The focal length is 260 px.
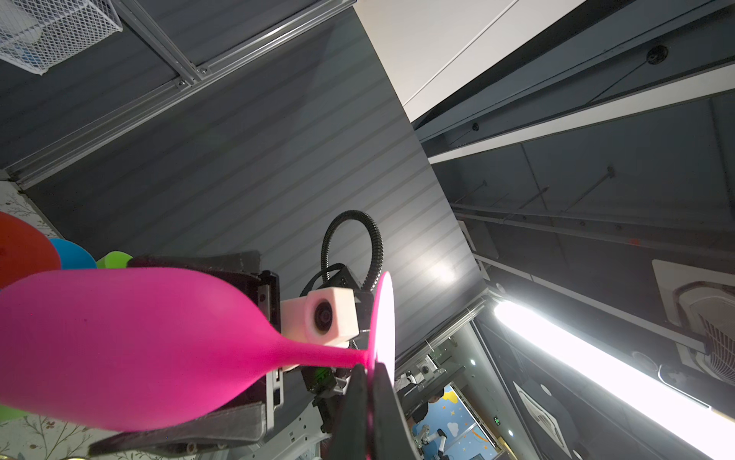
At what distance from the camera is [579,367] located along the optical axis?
2.017 feet

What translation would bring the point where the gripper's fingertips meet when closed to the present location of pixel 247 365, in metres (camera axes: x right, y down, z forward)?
(-0.054, 0.006, 0.023)

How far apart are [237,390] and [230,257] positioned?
0.095 meters

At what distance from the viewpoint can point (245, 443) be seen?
0.522 ft

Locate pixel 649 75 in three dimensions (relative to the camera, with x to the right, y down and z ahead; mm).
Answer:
(1868, -961, 1706)

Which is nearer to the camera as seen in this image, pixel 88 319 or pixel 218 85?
pixel 88 319

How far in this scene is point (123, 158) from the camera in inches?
26.32

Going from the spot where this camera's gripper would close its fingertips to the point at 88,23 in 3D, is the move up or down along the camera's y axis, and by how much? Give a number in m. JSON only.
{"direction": "up", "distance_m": 0.265}

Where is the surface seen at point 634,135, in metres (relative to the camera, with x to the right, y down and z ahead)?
(2.019, -0.670, 1.945)

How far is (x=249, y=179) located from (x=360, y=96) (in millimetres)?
401

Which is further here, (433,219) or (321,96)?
(433,219)

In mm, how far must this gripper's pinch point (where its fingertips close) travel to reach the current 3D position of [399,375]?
916

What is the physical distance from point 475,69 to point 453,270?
5.494ft

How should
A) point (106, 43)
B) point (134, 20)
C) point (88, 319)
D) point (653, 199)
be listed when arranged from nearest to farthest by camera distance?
point (88, 319)
point (134, 20)
point (106, 43)
point (653, 199)

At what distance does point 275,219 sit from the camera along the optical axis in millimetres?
767

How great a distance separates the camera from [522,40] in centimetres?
152.1

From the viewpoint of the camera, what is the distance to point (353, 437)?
0.203 ft

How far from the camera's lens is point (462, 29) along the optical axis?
177.1 centimetres

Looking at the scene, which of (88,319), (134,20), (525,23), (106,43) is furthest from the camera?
(525,23)

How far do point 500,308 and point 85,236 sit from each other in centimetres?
121.3

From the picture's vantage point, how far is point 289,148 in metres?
0.752

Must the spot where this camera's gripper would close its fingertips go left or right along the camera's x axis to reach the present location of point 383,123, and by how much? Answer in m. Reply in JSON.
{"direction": "right", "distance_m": 0.047}

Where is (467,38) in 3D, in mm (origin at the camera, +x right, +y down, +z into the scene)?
(694, -1250, 1793)

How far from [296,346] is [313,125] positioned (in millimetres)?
733

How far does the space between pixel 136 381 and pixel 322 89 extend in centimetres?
78.6

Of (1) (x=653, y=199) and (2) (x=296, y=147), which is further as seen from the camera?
(1) (x=653, y=199)

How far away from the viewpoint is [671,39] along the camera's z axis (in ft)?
5.002
